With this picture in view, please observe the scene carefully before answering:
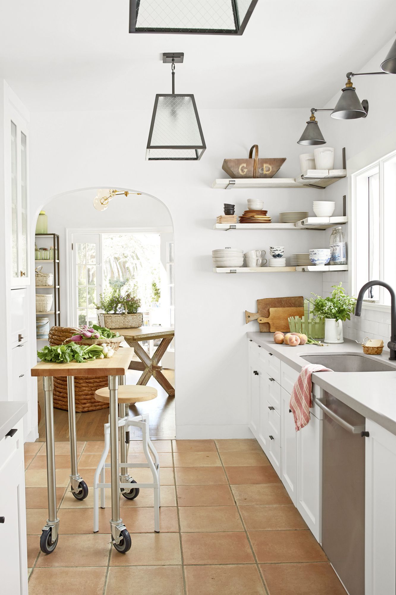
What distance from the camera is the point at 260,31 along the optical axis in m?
2.82

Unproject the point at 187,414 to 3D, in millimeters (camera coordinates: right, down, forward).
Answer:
(-87, 1013, 4301)

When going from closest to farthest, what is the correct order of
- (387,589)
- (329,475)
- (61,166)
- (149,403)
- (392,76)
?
(387,589) → (329,475) → (392,76) → (61,166) → (149,403)

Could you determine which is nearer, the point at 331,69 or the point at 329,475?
the point at 329,475

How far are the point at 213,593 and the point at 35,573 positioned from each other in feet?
2.76

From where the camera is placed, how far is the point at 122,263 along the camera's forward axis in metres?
8.54

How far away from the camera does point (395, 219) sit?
3.16 metres

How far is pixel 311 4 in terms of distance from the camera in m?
2.57

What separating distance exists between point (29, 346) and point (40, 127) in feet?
6.03

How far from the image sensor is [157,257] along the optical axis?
880 centimetres

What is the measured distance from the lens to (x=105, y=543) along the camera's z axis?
2607mm

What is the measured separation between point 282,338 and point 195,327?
98 centimetres

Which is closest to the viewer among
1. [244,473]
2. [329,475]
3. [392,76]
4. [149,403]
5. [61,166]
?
[329,475]

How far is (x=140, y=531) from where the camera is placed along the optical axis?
2.72m

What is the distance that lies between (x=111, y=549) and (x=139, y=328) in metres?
3.38

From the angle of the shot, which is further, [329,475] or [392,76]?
[392,76]

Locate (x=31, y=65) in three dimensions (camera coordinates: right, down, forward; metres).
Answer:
(-1.09, -1.52, 3.27)

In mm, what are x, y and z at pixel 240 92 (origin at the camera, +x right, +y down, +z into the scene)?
(329, -1580, 3850)

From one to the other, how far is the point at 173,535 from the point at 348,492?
1.14 metres

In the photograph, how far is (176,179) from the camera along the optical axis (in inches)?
167

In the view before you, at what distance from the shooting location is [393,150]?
2988 mm

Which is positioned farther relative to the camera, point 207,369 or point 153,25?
point 207,369

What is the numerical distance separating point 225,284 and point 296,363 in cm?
168
